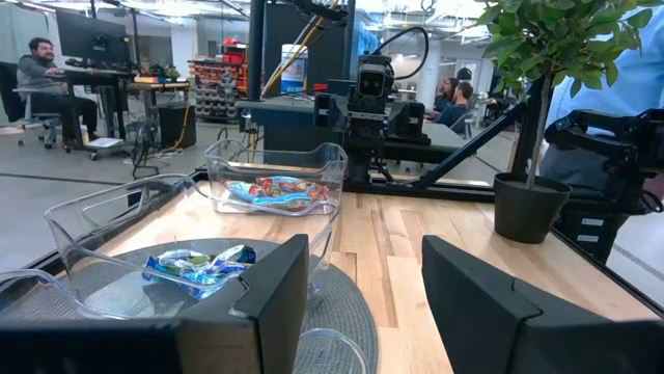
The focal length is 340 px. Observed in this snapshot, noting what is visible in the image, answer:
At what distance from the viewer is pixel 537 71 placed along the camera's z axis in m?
0.494

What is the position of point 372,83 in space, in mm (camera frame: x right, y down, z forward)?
(65, -181, 571)

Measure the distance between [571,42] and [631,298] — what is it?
13.23 inches

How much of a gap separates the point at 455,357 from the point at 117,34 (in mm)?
4296

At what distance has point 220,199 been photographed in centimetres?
54.1

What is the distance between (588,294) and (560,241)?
0.501 feet

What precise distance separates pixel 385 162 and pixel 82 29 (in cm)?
379.3

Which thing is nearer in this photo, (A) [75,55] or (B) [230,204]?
(B) [230,204]

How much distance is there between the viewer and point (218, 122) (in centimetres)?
435.3

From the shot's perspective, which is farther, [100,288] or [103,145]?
[103,145]

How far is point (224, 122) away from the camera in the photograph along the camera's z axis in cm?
434.7

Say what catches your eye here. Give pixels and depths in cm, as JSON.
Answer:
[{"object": "table", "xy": [93, 74], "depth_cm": 332.5}]

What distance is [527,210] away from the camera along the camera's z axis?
516mm

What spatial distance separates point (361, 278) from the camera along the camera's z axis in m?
0.394

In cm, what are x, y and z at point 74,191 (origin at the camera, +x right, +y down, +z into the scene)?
(-197.2, 1.3, 251.2)

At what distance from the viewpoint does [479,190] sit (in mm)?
710

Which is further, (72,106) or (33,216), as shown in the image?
(72,106)

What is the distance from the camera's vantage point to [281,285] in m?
0.072
